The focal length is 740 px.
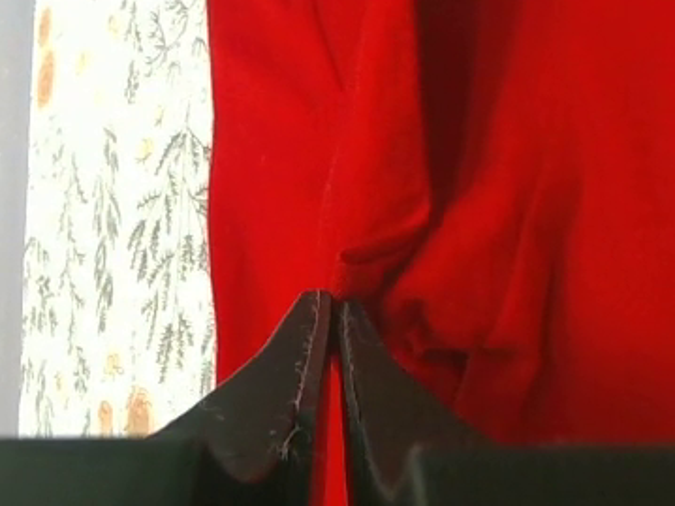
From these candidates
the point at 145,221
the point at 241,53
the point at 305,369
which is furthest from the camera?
the point at 145,221

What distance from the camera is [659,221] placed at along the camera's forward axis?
0.130 meters

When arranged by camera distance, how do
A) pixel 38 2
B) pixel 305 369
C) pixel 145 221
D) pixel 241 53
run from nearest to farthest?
pixel 305 369, pixel 241 53, pixel 145 221, pixel 38 2

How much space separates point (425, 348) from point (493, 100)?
2.18 inches

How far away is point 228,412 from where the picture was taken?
0.283 ft

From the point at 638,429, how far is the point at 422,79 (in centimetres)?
8.6

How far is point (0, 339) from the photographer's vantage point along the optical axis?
471 millimetres

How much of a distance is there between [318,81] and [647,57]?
4.02 inches

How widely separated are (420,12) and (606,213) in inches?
2.55

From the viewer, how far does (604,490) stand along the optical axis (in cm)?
3.3

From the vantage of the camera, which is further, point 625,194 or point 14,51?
point 14,51

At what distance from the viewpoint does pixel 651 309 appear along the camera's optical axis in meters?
0.129

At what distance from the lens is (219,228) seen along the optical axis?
0.805ft

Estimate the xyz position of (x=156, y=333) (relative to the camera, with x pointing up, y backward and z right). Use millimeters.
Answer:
(-33, -307, -75)

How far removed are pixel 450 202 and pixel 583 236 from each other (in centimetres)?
3.0

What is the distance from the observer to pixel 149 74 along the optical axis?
0.333m

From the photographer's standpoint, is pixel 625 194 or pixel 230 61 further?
pixel 230 61

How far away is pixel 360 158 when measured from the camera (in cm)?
16.0

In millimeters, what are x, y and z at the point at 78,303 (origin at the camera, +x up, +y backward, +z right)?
(-26, -386, -135)

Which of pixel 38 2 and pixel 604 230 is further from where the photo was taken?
pixel 38 2

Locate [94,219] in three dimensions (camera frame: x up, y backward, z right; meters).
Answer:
(0.017, -0.375, -0.123)

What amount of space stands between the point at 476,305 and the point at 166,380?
181mm

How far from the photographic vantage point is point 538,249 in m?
0.146
